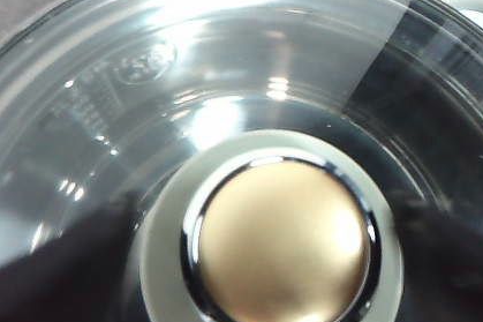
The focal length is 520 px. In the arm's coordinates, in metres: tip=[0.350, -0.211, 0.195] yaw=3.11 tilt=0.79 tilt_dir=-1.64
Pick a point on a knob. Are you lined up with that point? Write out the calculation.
Knob: at (286, 249)
Where the gripper would land, going straight down: (265, 205)
Error right in the picture ≈ 0.003 m
Error up in the picture ≈ -0.014 m
Picture right, in the arm's axes = (cos(yaw), sin(yaw)) = (cos(3.11), sin(3.11)) = (-1.000, 0.032)
Picture up, in the arm's axes = (-sin(yaw), cos(yaw)) = (-0.032, -1.000)
Move = error right × picture right + error up × picture up = 0.003 × (-1.000, 0.032) + (-0.014) × (-0.032, -1.000) = (-0.003, 0.014) m
New position = tip + move = (0.350, -0.211) + (-0.003, 0.014) = (0.347, -0.197) m
Distance to move = √((-0.003)² + 0.014²) = 0.014 m
Lined up (within 0.02 m)? 0.014 < 0.02, so yes
